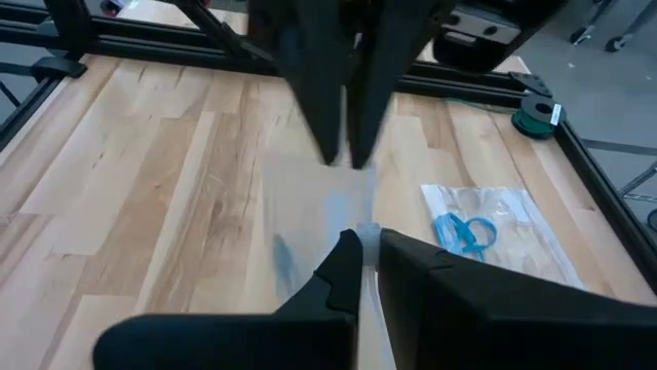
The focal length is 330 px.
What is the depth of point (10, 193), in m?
0.318
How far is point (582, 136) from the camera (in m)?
1.822
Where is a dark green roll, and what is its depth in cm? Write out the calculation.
Position in the image: (535, 119)
Endpoints: (521, 106), (555, 128)
Size in the image = sqrt((555 - 521)^2 + (128 - 106)^2) = 40 px
Physical size: about 5.8 cm
Distance from the camera = focal length * physical size / size in the image = 330 * 5.8 / 40 = 47.9 cm
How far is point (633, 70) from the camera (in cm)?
245.7
